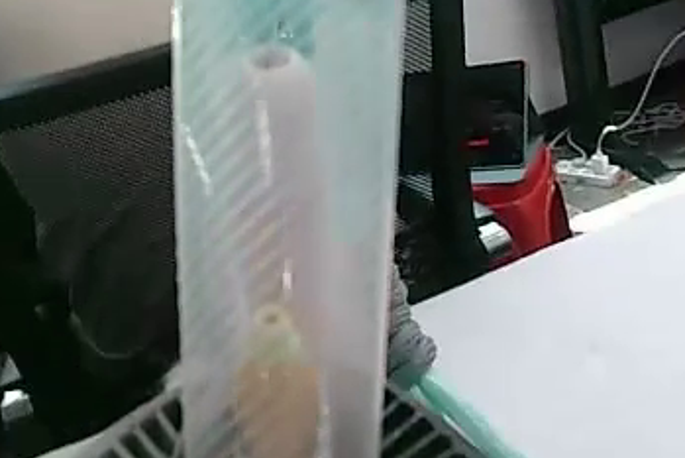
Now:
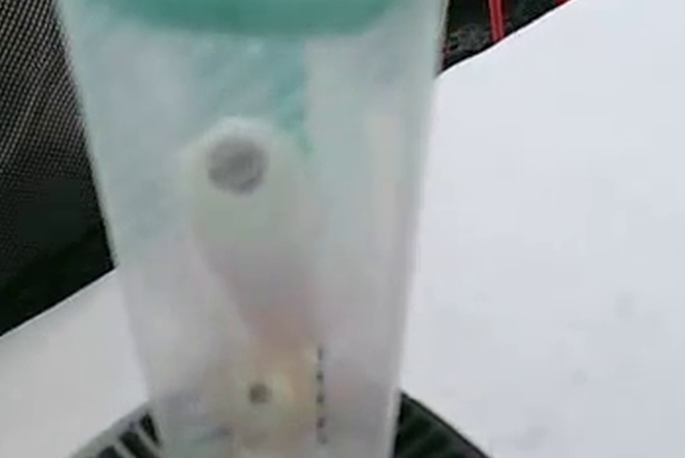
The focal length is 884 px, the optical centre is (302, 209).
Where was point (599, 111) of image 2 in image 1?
out of view
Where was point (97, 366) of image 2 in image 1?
hidden
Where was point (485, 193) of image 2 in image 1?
[676, 322]
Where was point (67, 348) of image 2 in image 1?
hidden
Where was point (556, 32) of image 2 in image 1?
out of view
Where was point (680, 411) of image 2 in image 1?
out of view
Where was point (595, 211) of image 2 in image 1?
out of view
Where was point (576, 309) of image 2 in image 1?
out of view
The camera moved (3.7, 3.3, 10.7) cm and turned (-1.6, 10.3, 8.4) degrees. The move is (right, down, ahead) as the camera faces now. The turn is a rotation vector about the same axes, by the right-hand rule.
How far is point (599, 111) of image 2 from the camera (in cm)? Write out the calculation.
Match in image 1: out of view, so can't triangulate
Depth ≈ 47.7 cm
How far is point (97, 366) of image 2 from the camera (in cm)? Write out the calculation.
Match in image 1: hidden, so can't triangulate
Depth ≈ 42.0 cm
